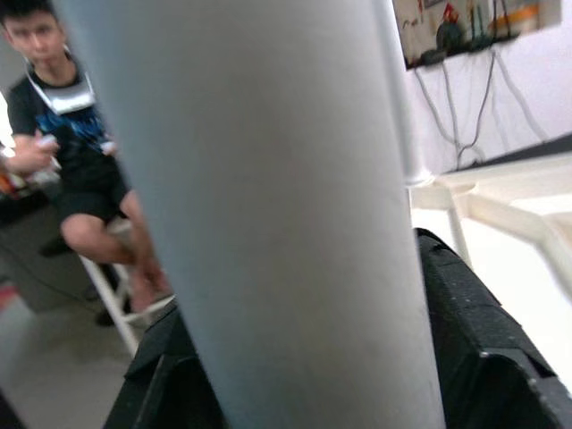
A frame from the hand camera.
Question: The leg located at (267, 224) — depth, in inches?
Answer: I'd estimate 2.2in.

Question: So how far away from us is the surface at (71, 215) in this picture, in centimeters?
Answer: It's 103.9cm away.

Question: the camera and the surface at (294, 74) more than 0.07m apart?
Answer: No.

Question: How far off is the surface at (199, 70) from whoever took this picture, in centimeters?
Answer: Its depth is about 4.8cm.

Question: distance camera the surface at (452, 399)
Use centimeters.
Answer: Around 6.0cm.

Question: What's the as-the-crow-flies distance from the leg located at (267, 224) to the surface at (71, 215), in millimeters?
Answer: Roughly 1161mm.

